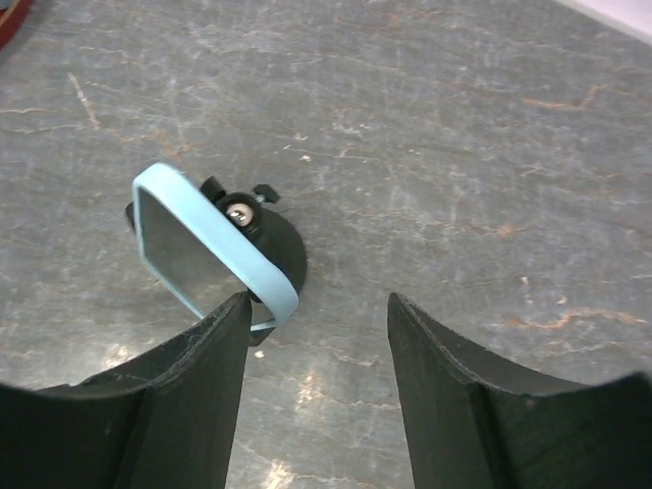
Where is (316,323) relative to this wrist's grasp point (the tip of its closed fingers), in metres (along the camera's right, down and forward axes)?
(-0.006, 0.054, 0.234)

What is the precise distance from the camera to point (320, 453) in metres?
0.359

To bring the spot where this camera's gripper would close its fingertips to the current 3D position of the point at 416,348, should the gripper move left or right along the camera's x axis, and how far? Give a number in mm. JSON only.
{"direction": "right", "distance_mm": 26}

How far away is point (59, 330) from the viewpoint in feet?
1.148

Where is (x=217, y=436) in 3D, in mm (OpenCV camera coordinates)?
(-28, 49, 102)

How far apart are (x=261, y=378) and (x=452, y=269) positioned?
221 millimetres

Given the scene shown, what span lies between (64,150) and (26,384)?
0.217 metres

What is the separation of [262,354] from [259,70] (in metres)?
0.299

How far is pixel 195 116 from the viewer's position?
411 mm

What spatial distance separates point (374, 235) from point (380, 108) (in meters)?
0.147

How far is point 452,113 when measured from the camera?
0.456 meters

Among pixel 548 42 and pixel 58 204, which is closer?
pixel 58 204

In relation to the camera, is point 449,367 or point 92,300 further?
point 92,300

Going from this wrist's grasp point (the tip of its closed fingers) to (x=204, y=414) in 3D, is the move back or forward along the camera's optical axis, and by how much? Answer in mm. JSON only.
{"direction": "back", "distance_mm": 59}

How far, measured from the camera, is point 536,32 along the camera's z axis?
50.1 cm

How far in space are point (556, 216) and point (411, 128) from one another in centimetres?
19.2

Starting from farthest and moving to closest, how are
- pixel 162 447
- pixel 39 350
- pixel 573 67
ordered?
pixel 573 67 → pixel 39 350 → pixel 162 447

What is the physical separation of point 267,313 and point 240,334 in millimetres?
39

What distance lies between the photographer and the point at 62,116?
0.392 meters

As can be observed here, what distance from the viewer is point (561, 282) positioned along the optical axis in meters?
0.430

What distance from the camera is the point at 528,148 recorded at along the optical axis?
18.15 inches

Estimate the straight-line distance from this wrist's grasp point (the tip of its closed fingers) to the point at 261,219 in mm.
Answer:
89

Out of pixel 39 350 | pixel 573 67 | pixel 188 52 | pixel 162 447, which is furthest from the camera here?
pixel 573 67

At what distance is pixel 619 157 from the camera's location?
0.478m

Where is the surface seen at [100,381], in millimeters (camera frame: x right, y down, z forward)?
(-41, 25, 73)

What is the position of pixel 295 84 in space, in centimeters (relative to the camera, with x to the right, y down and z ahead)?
(-3.1, -17.7, 43.6)

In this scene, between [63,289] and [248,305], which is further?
[63,289]
